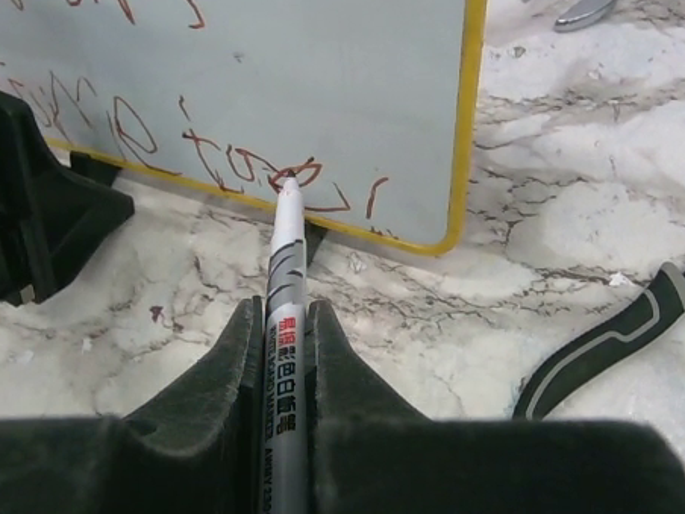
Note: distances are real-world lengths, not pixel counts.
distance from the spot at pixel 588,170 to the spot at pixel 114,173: 27 centimeters.
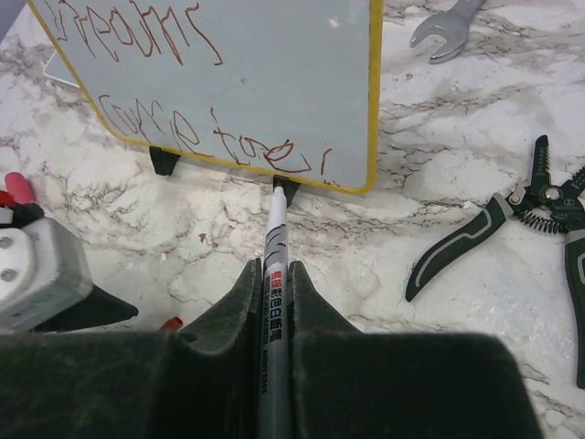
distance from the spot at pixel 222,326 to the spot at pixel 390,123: 28 centimeters.
